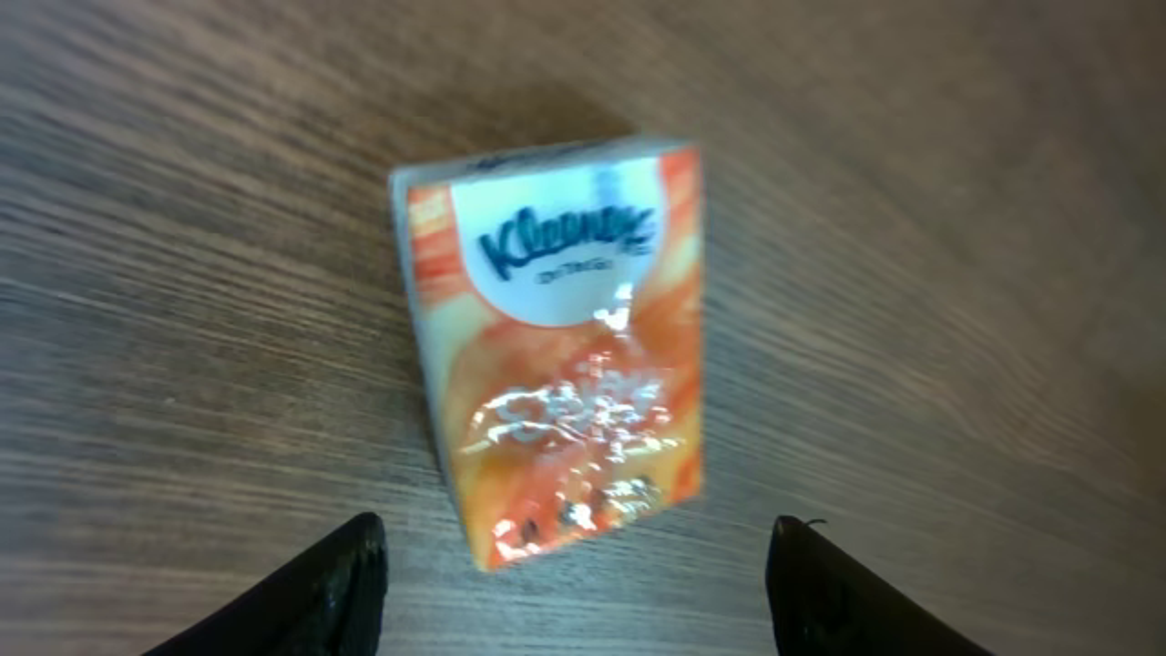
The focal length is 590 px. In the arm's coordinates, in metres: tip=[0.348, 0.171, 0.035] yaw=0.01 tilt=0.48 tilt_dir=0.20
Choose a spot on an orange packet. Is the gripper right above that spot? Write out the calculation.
Orange packet: at (552, 243)
Going straight down, the gripper lands at: (534, 486)
Gap right in the picture ≈ 0.003 m
Gap up in the picture ≈ 0.045 m
Picture right, in the arm's axes = (cos(yaw), sin(yaw)) = (cos(0.01), sin(0.01)) = (1.000, 0.010)
Picture up, in the arm's axes = (-sin(yaw), cos(yaw)) = (-0.010, 1.000)
Move = gap right × picture right + gap up × picture up = 0.003 × (1.000, 0.010) + 0.045 × (-0.010, 1.000) = (0.003, 0.045) m
Goal = tip + move = (0.348, 0.171) + (0.003, 0.045) = (0.351, 0.216) m
Distance to move = √(0.003² + 0.045²) = 0.045 m
Lined up (within 0.02 m)? 0.045 ≥ 0.02, so no
